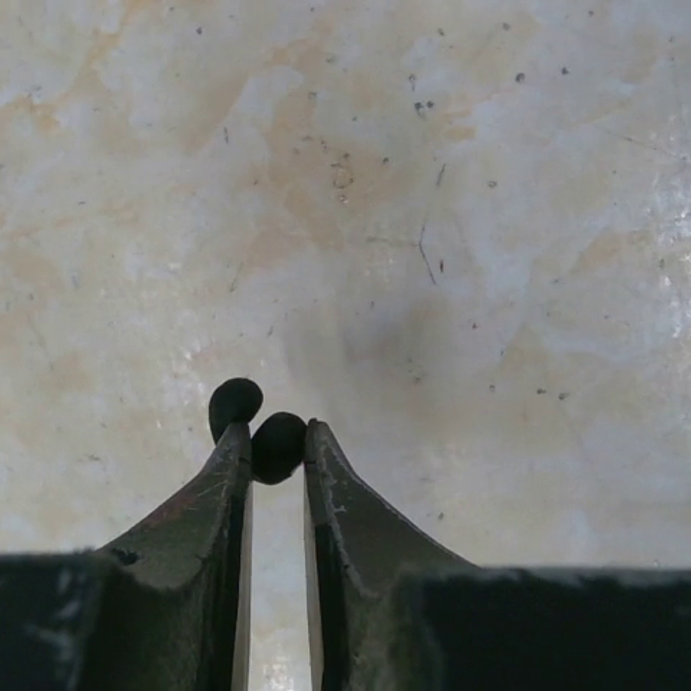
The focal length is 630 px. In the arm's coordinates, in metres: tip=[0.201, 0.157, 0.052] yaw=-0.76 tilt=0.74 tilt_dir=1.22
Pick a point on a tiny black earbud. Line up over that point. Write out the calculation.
Tiny black earbud: at (277, 448)
Where the gripper would land: (286, 432)
Error right in the picture ≈ 0.000 m
Error up in the picture ≈ -0.001 m
Picture right, in the arm's axes = (cos(yaw), sin(yaw)) = (cos(-0.76), sin(-0.76)) = (0.725, -0.689)
Picture up, in the arm's axes = (-sin(yaw), cos(yaw)) = (0.689, 0.725)
Move = error right × picture right + error up × picture up = 0.000 × (0.725, -0.689) + (-0.001) × (0.689, 0.725) = (-0.001, -0.001) m
New position = tip + move = (0.201, 0.157) + (-0.001, -0.001) = (0.200, 0.156) m
Length of the move = √((-0.001)² + (-0.001)²) = 0.001 m
Lined up to begin with (within 0.02 m)? 0.001 < 0.02, so yes
